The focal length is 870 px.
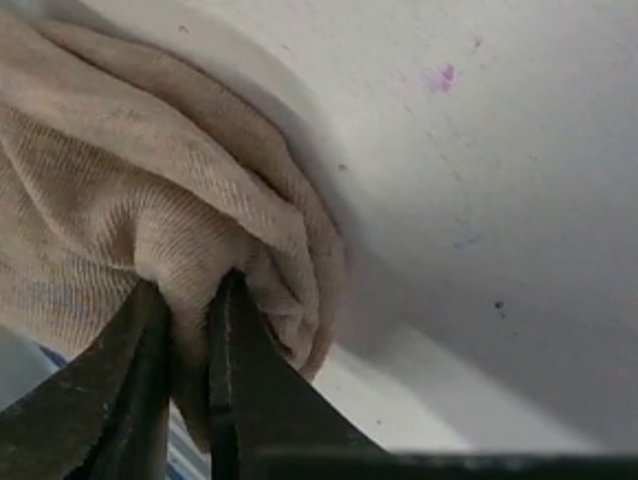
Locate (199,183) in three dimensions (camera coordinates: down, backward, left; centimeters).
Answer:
(-0.9, -13.2, 1.9)

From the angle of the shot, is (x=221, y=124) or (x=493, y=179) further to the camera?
(x=221, y=124)

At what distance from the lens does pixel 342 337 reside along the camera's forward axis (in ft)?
0.546

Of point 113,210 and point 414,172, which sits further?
point 113,210

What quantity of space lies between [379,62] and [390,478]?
7.9 centimetres

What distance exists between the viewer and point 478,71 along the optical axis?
0.320ft

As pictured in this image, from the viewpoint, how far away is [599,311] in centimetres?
11.2

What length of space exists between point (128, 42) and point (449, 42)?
0.067 m

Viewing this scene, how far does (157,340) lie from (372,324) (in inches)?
1.76

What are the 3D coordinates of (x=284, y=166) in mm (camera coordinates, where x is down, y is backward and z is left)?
(-11, -133, 5)

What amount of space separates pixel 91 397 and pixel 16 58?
0.243 ft

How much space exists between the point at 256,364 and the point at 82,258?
0.056 m

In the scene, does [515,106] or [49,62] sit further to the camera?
[49,62]

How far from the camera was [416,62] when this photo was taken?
103 mm

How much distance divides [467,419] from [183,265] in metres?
0.058

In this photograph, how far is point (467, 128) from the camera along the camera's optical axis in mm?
105

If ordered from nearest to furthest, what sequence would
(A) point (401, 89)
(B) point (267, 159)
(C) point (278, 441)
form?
(C) point (278, 441) → (A) point (401, 89) → (B) point (267, 159)

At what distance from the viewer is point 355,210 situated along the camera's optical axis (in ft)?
0.437

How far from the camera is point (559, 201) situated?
0.103 meters

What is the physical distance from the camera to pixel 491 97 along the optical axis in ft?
0.325

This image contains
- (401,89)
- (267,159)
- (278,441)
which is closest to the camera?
(278,441)

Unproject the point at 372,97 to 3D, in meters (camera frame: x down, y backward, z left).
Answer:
(-0.018, -0.112, -0.007)

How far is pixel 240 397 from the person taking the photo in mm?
91
